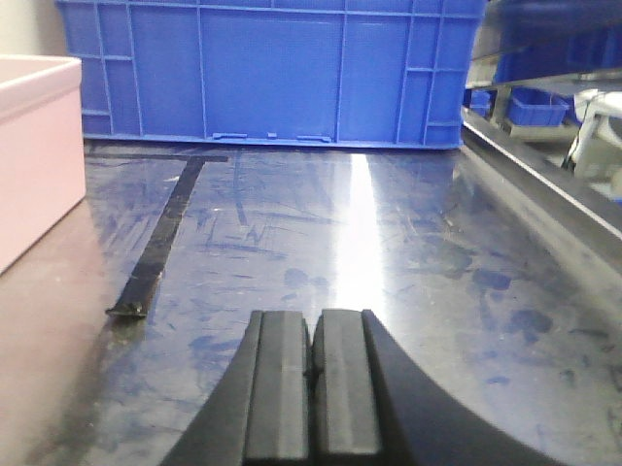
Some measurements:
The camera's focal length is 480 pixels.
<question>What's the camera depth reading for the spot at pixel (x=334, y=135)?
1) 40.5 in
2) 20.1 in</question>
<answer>2) 20.1 in</answer>
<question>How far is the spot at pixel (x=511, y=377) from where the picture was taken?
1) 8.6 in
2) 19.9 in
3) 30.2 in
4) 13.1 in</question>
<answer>1) 8.6 in</answer>
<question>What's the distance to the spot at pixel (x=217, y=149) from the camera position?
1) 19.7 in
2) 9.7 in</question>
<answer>1) 19.7 in</answer>
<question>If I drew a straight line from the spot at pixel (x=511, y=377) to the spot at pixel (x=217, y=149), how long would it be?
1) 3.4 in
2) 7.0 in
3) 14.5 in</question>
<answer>3) 14.5 in</answer>
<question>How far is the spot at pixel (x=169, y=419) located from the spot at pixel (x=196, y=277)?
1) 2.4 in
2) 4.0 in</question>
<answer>2) 4.0 in</answer>
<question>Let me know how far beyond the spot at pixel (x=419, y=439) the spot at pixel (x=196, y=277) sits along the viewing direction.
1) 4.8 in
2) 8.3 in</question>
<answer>2) 8.3 in</answer>
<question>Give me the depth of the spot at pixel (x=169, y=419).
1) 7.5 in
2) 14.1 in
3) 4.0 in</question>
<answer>1) 7.5 in</answer>
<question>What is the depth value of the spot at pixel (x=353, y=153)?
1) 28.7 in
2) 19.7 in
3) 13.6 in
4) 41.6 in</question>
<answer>2) 19.7 in</answer>
